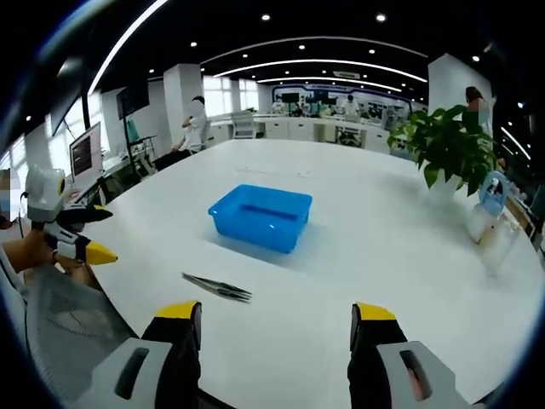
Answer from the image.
> So which is further, the spot at pixel column 206, row 127 or the spot at pixel column 229, row 249? Answer in a sentence.
Of the spot at pixel column 206, row 127 and the spot at pixel column 229, row 249, the more distant from the viewpoint is the spot at pixel column 206, row 127.
> distance the spot at pixel column 299, row 321 and the spot at pixel column 229, row 249
Use millimetres. Answer in a sentence.
The estimated distance from the spot at pixel column 229, row 249 to the spot at pixel column 299, row 321 is 173 mm.
> What is the Euclidean distance between the spot at pixel column 352, row 224 and the spot at pixel column 370, row 114, in millimetres? Answer in a sentence.
Going straight from the spot at pixel column 352, row 224 to the spot at pixel column 370, row 114 covers 5261 mm.
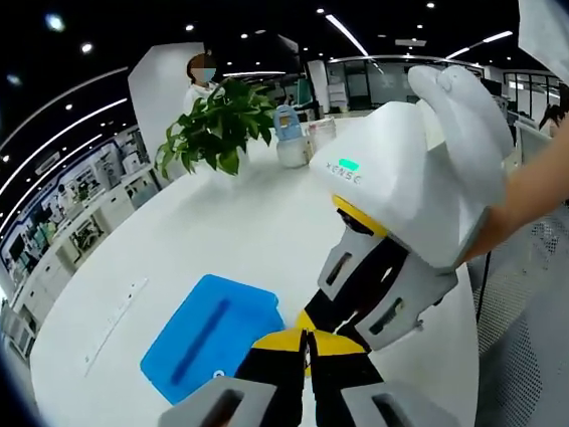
> So which is further, the spot at pixel column 252, row 144 or the spot at pixel column 359, row 181? Answer in a sentence.
Of the spot at pixel column 252, row 144 and the spot at pixel column 359, row 181, the more distant from the viewpoint is the spot at pixel column 252, row 144.
> distance the spot at pixel column 359, row 181 and the spot at pixel column 187, row 261
Use millimetres. Answer in a sentence.
The estimated distance from the spot at pixel column 187, row 261 to the spot at pixel column 359, row 181 is 419 mm.
> What is the Euclidean distance between the spot at pixel column 252, row 144 and the spot at pixel column 145, row 314, in millimetres? Answer in a sentence.
Going straight from the spot at pixel column 252, row 144 to the spot at pixel column 145, row 314 covers 1104 mm.
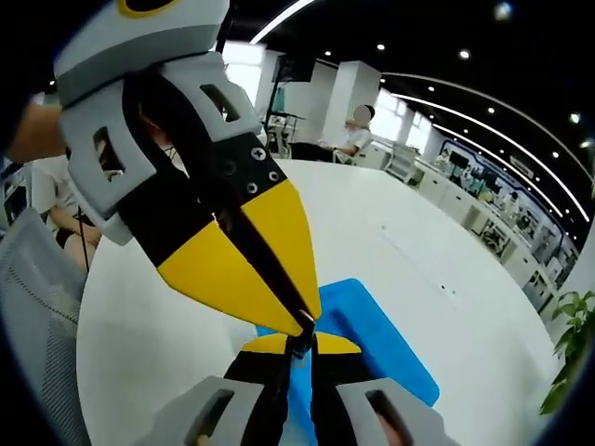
> So which is further, the spot at pixel column 227, row 351 or the spot at pixel column 393, row 242? Answer in a sentence.
Of the spot at pixel column 227, row 351 and the spot at pixel column 393, row 242, the more distant from the viewpoint is the spot at pixel column 393, row 242.
> distance the spot at pixel column 390, row 339 and the spot at pixel column 360, row 295
Use millimetres. Answer in a sentence.
The estimated distance from the spot at pixel column 360, row 295 to the spot at pixel column 390, row 339 is 60 mm.
> What is the Euclidean distance between the spot at pixel column 214, row 170 and the spot at pixel column 393, row 242, in millimetres? Answer in a sentence.
Going straight from the spot at pixel column 214, row 170 to the spot at pixel column 393, row 242 covers 418 mm.
